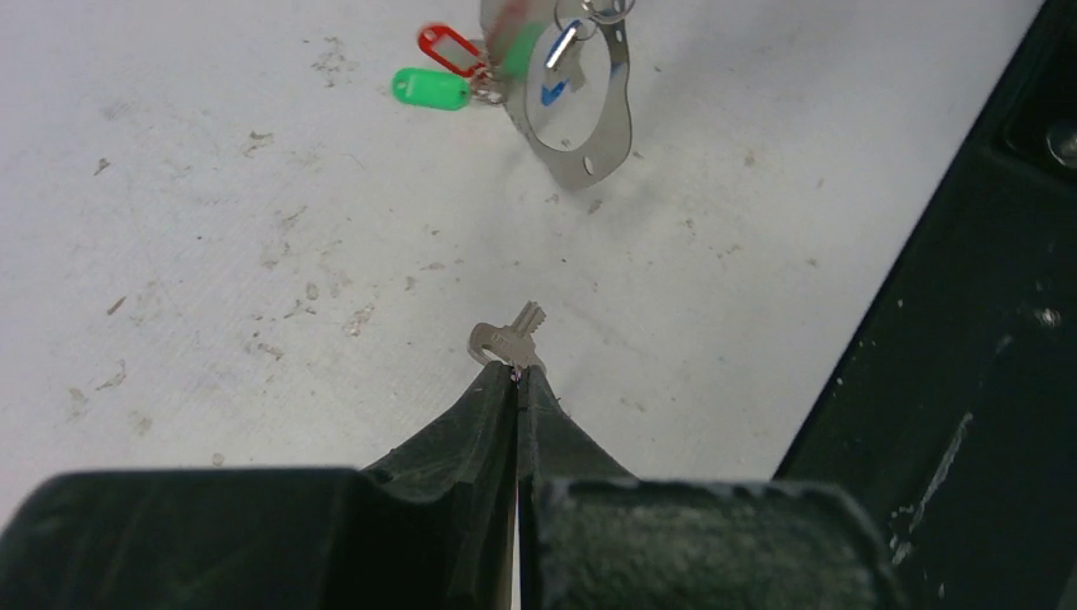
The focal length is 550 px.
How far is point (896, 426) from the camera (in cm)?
28.2
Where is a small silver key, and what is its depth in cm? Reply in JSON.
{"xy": [507, 338], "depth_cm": 16.0}
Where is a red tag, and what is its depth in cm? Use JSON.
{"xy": [447, 50], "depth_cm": 34.6}
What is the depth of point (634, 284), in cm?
30.5
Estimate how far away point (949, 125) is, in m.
0.327
